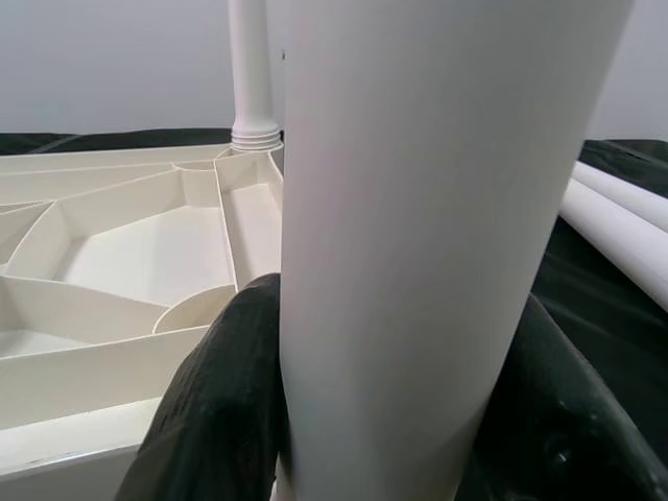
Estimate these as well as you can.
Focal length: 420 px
### How far apart are the point at (309, 409) and the point at (467, 220) in real space, point to point in centimetres? Leave out the unit.
3.5

### How far apart are the point at (353, 403) and the point at (320, 460) in real space, point to point in centimetres? Leave out the unit.
1.3

### How far apart are the point at (639, 308) and the point at (292, 370) in real space, point to point in centimetres? Leave out the unit.
33.1

